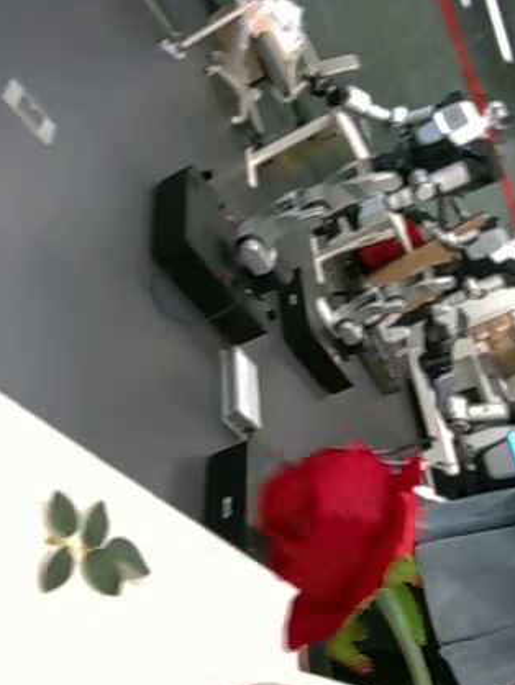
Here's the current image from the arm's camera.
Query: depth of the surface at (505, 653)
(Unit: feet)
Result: 4.0 ft
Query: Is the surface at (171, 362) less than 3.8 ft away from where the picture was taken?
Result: no
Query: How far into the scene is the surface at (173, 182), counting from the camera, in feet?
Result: 9.8 ft
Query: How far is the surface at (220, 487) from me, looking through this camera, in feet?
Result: 7.7 ft
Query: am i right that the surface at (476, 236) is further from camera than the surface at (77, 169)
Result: yes
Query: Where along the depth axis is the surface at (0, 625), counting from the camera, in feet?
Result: 1.6 ft
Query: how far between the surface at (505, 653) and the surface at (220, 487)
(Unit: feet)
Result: 4.2 ft
